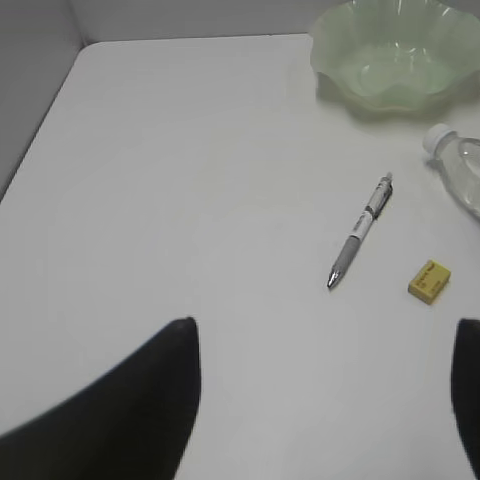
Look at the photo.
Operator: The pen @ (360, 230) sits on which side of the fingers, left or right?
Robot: Right
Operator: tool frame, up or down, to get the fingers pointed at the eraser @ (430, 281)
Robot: Down
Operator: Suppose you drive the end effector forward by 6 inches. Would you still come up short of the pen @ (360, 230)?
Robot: Yep
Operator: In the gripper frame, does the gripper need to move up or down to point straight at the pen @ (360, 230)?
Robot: Down
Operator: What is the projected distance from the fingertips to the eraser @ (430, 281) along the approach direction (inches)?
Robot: 10.1 inches
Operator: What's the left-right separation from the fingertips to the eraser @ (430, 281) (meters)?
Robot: 0.092 meters right
